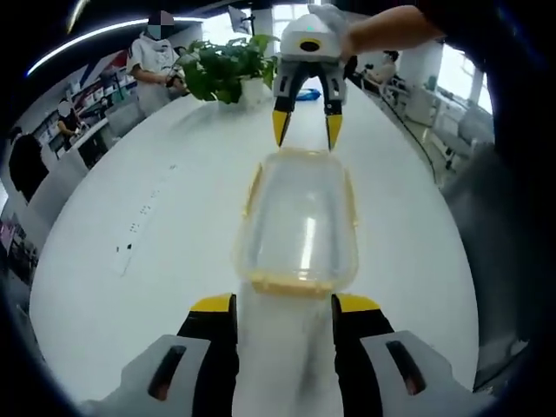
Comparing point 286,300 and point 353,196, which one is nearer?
point 286,300

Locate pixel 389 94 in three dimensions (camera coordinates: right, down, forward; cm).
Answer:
(204.4, -218.5, 258.8)

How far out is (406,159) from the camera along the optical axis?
1.215 feet

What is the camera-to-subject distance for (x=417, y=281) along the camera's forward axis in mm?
188

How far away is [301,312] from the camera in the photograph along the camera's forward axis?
0.590ft

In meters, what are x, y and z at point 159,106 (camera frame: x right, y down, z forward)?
(-0.858, -0.704, 0.912)

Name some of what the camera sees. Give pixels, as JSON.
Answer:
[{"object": "clear container", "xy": [300, 221]}]

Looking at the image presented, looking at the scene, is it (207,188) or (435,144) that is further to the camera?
(435,144)

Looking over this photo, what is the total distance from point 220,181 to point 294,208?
151 millimetres

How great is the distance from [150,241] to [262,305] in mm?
206

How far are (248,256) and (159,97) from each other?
1316 mm

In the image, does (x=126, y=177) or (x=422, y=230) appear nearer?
(x=422, y=230)

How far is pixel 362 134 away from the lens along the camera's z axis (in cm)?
44.3

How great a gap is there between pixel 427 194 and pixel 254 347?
1.316ft

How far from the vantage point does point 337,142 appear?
1.344 ft

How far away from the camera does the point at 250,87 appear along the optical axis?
19.49 inches

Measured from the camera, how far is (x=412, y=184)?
1.020 ft

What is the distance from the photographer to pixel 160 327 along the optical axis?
0.153 meters
